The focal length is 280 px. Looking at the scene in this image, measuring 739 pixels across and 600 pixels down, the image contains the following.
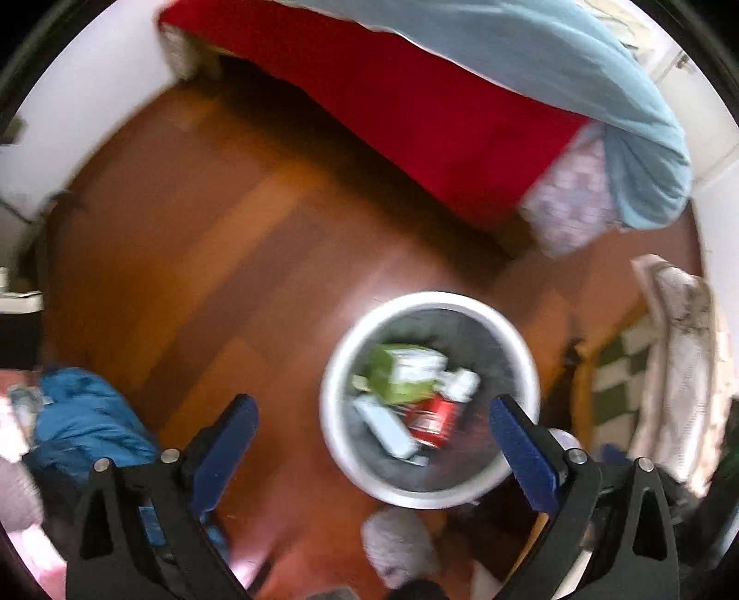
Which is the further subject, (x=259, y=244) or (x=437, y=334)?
(x=259, y=244)

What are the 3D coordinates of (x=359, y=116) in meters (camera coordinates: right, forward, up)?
(-0.025, 0.494, 0.415)

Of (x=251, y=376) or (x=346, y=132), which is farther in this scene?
(x=346, y=132)

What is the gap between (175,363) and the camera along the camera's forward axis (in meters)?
0.505

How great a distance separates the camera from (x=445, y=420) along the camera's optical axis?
387 mm

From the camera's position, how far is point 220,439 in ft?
0.286

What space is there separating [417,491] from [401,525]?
250 millimetres

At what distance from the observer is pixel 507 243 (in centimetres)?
60.5

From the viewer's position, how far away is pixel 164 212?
0.585m

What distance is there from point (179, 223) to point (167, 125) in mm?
534

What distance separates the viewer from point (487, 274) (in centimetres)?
61.5

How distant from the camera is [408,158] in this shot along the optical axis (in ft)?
1.672

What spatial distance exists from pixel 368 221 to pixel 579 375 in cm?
57.8

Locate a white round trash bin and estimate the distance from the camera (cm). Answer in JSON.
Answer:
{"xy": [344, 439], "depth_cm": 27.0}

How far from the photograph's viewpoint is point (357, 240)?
23.85 inches

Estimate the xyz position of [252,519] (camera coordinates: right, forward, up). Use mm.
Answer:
(-251, 441, -434)

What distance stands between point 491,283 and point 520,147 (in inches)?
13.24

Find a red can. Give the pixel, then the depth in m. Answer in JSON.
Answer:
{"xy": [432, 420], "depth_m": 0.387}

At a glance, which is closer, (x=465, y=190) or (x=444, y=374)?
(x=444, y=374)
